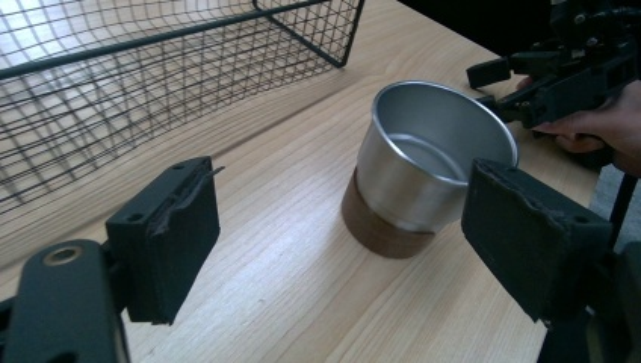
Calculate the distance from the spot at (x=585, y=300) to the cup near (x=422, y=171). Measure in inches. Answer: About 3 in.
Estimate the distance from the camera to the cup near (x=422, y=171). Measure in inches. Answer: About 6 in.
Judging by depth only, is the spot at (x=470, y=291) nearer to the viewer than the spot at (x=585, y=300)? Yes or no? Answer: No.
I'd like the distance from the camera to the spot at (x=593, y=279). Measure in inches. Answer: About 3 in.
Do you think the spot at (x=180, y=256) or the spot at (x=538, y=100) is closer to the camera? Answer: The spot at (x=180, y=256).
